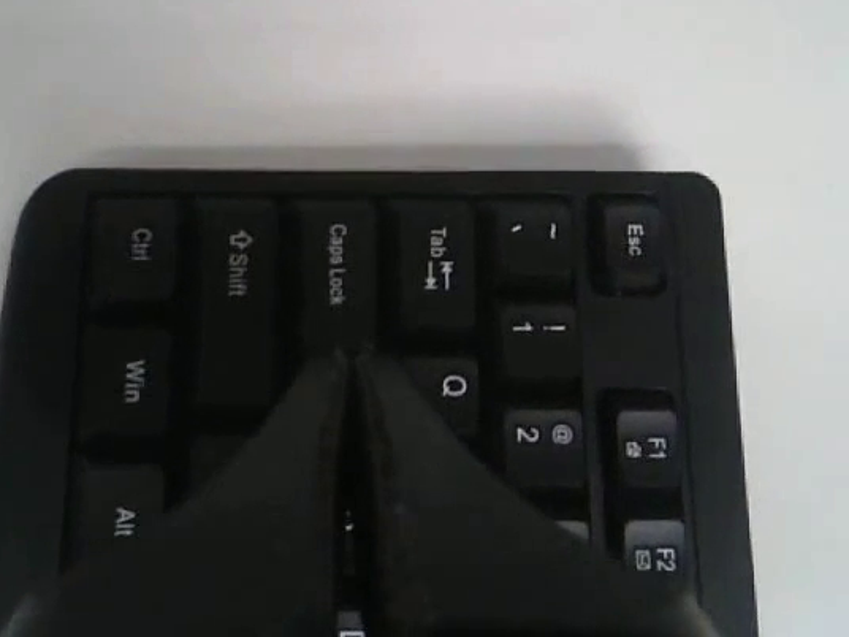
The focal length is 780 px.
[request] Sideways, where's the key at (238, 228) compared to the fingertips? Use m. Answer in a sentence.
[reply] The off-center distance of the key at (238, 228) from the gripper centerline is 0.021 metres to the left.
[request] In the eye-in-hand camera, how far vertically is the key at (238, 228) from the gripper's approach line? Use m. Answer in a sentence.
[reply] Aligning the fingers with the key at (238, 228), as seen in the wrist camera, takes a vertical move of 0.021 metres up.
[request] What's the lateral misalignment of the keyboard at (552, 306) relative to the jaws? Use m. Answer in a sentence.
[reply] Taken left-right from the claw, the keyboard is located 0.039 metres to the right.
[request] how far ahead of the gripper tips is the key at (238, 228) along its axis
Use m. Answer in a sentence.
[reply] Counting only the direction the gripper points, the key at (238, 228) is ahead of the jaw tips by 0.039 metres.
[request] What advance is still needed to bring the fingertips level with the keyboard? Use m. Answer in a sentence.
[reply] The forward offset of the keyboard from the gripper's fingertips along the gripper's axis is 0.033 metres.
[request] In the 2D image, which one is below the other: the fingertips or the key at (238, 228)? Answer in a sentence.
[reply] The fingertips appear below the key at (238, 228) in the 2D image.
